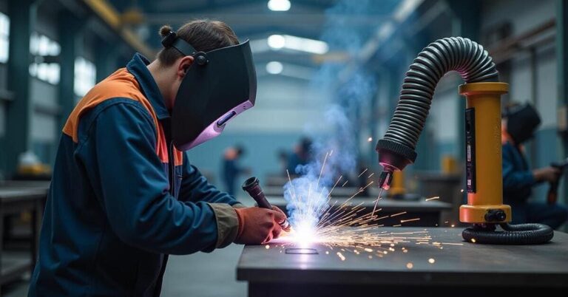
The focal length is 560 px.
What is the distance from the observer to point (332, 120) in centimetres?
1516

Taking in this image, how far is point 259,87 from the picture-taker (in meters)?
20.8

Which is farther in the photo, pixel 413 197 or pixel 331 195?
pixel 331 195

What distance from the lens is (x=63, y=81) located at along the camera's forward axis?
929 centimetres

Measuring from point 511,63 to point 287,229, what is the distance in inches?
257

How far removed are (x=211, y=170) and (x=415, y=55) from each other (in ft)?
38.6

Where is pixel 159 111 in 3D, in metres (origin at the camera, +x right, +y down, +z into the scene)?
(-0.32, -0.09, 1.44)

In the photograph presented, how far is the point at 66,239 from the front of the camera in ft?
4.34

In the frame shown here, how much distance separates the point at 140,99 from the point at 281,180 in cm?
613

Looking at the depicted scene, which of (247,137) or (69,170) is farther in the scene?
(247,137)

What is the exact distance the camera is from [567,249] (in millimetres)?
1489

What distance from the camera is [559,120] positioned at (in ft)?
14.8

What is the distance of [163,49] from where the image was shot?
4.94ft

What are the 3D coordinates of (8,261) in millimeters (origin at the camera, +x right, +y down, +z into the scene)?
(-2281, 940, 4672)

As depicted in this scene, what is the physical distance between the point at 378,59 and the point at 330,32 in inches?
56.9

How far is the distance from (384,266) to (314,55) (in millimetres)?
13759

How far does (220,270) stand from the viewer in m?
5.21

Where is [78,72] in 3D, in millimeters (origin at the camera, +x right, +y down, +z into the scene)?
(-3981, -1485, 10945)

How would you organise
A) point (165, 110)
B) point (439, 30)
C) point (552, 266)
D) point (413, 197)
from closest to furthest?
point (552, 266)
point (165, 110)
point (413, 197)
point (439, 30)

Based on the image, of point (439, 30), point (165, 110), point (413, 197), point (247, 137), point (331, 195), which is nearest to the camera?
point (165, 110)

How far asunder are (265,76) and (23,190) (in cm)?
1695

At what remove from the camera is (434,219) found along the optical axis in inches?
122

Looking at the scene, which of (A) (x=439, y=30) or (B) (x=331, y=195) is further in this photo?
(A) (x=439, y=30)
